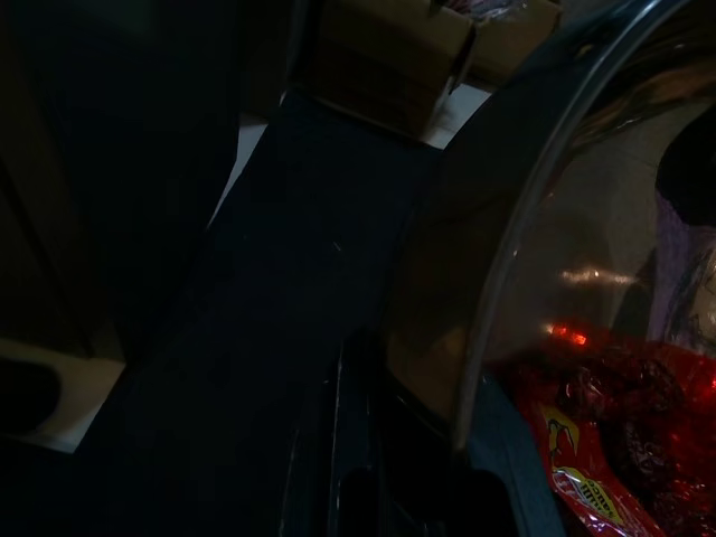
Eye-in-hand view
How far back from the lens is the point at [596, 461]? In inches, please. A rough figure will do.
Around 6 inches
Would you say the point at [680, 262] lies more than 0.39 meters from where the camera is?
No
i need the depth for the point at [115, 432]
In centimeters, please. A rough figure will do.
Around 67 centimeters
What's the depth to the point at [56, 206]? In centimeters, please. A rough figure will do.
Around 42 centimeters
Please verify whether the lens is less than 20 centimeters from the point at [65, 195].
No
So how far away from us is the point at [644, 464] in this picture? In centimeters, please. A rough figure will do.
Around 15 centimeters
